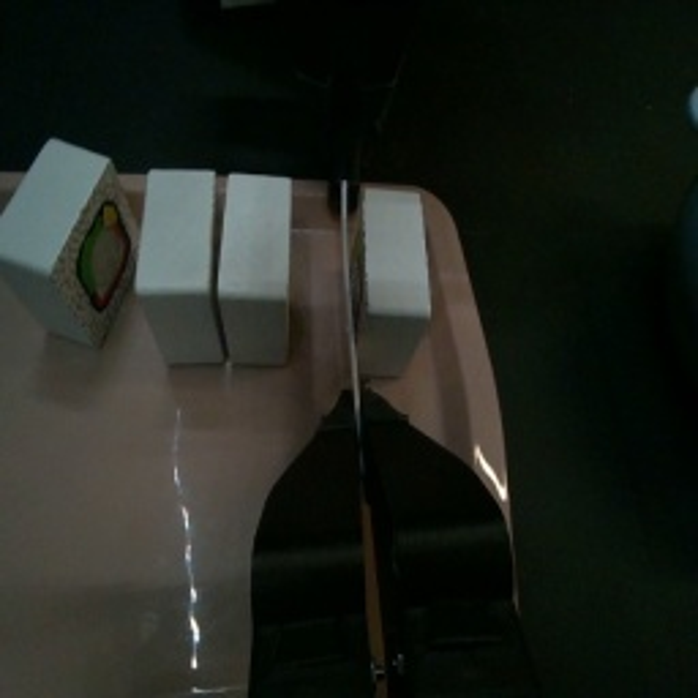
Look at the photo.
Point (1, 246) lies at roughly 14.4 cm from the camera.
